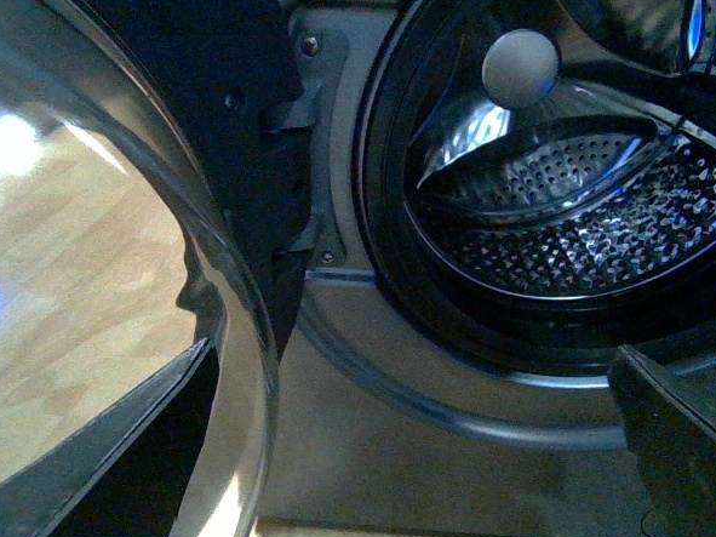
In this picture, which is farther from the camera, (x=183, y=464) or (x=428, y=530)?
(x=428, y=530)

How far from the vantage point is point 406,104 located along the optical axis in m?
0.310

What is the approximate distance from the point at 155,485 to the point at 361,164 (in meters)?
0.280

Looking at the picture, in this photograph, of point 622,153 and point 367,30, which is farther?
point 622,153

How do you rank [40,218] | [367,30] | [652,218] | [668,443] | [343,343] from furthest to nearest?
[652,218], [343,343], [367,30], [40,218], [668,443]

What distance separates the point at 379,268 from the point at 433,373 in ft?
0.407

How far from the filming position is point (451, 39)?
0.937 ft

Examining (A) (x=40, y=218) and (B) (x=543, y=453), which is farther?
(B) (x=543, y=453)

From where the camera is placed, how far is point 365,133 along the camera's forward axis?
321 millimetres

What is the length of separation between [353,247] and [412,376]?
0.144 meters

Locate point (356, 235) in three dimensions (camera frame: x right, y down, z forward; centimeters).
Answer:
(-0.1, -2.5, 36.9)

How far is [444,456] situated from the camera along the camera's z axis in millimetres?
498

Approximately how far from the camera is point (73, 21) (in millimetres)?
149

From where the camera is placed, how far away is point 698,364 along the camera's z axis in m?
0.434

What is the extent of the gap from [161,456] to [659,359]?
1.604ft

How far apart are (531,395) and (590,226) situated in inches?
11.02

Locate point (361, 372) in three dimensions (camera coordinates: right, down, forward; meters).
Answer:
(0.003, 0.094, 0.439)

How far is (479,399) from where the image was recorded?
18.07 inches

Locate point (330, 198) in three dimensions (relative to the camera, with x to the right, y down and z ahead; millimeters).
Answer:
(-20, -51, 349)

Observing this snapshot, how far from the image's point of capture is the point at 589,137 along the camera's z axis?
669 millimetres

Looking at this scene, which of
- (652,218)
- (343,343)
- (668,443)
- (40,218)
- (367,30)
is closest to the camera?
(668,443)

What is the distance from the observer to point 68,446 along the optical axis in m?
0.068

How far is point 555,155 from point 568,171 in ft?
0.095
